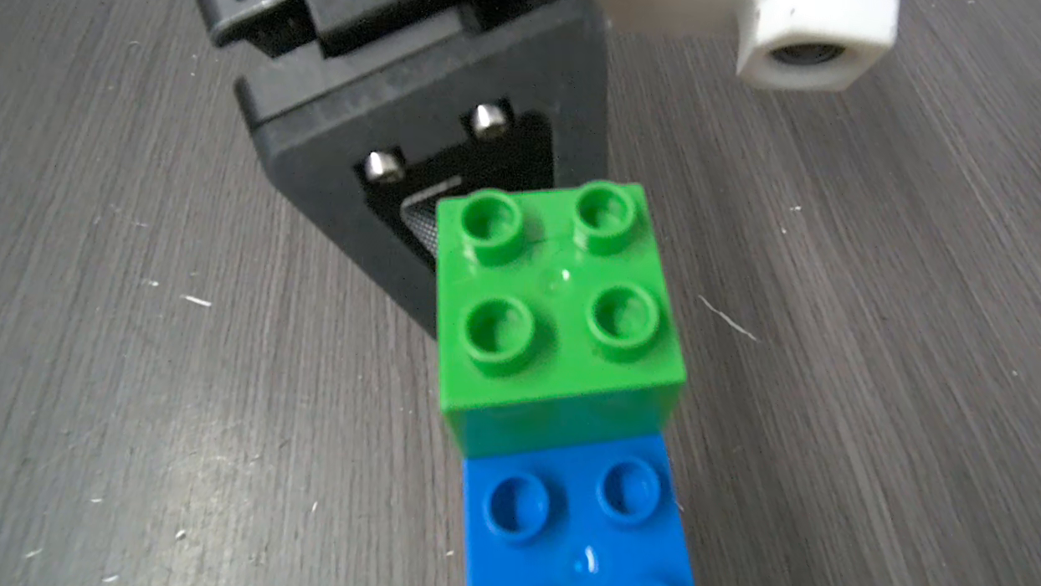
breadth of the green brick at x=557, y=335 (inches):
1.2
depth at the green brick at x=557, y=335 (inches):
2.9
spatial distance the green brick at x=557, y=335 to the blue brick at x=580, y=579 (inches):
1.2
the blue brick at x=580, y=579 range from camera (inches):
2.9
